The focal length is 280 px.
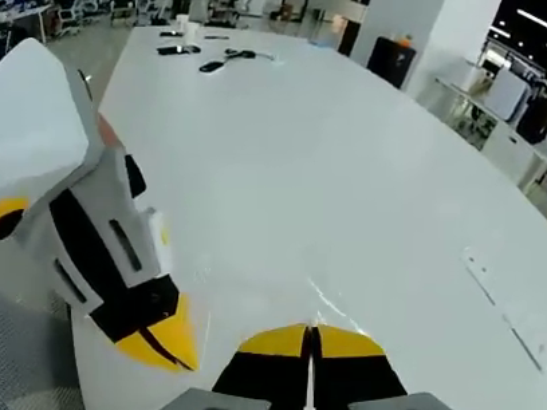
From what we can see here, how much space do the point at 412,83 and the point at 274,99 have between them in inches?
78.92

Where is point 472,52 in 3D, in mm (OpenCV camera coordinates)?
(1968, -1535, 2015)

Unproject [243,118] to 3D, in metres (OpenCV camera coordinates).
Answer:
(-0.069, -0.187, 0.597)

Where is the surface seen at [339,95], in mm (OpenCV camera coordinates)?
(210, -355, 851)

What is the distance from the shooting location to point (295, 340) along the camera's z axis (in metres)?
0.100

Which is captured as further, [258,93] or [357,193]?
[258,93]

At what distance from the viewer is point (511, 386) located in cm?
23.6

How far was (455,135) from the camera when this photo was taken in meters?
0.909

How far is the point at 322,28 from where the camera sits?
522.7cm

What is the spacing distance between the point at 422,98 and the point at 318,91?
6.535 ft

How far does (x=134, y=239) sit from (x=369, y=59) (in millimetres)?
2730

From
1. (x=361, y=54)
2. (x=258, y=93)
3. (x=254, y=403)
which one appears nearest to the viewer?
(x=254, y=403)

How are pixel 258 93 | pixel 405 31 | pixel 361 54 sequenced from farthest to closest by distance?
1. pixel 361 54
2. pixel 405 31
3. pixel 258 93

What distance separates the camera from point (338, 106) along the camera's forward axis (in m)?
0.782

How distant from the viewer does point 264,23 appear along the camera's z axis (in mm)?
4893

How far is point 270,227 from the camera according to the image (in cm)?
39.1

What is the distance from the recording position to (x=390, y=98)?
100.2 centimetres

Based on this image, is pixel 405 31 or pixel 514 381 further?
pixel 405 31

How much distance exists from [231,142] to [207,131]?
5.7cm

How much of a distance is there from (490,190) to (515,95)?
5.422 feet

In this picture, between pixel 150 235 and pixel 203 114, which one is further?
pixel 203 114

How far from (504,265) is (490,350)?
0.226 meters

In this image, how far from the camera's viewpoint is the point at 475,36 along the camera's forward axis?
1.889 meters
